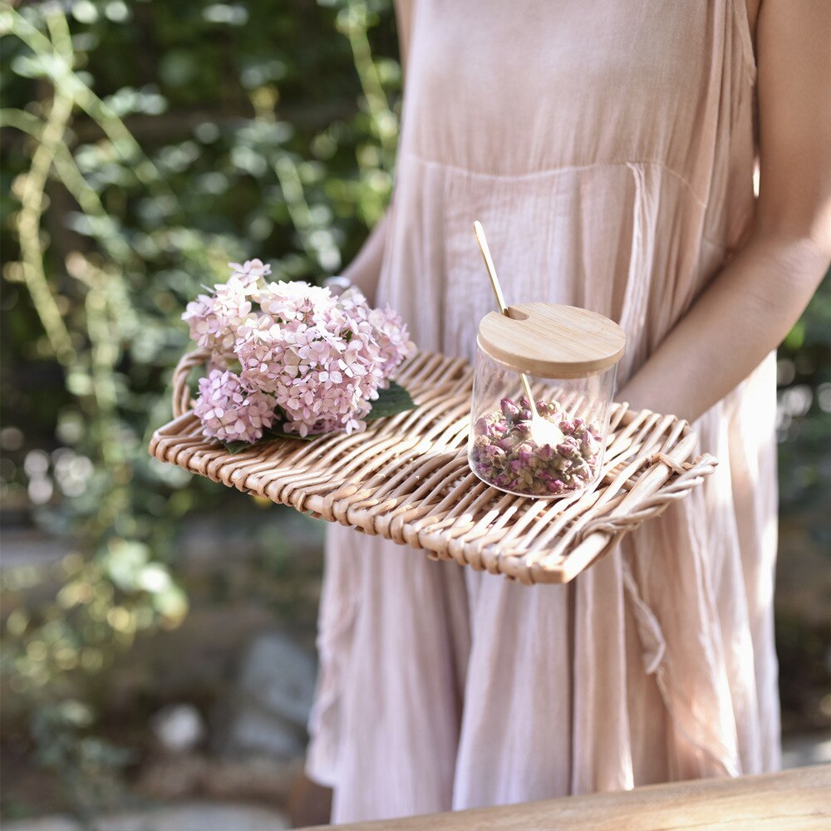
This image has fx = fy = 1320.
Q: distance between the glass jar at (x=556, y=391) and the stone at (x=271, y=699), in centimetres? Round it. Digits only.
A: 107
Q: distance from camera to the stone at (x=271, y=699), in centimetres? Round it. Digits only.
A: 177
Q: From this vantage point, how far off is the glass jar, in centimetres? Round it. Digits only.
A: 81
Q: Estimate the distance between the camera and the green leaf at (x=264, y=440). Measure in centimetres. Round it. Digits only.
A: 85
